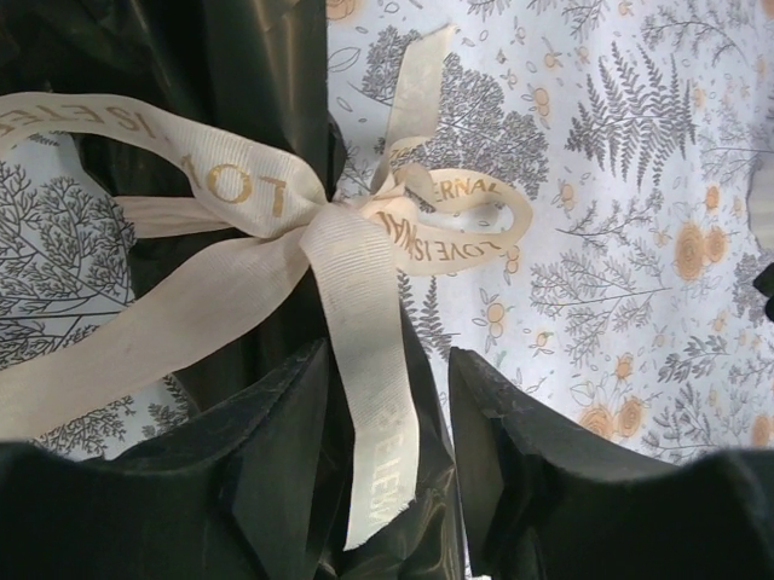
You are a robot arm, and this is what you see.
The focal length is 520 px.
### Looking at this photo, what's the depth of the cream printed ribbon at (356,238)? (Unit: metres) Answer in a sentence.
Measured from the camera, the cream printed ribbon at (356,238) is 0.14 m away.

### Please check if the fingers are aligned to the cream printed ribbon at (356,238) within 0.02 m. True or false?
False.

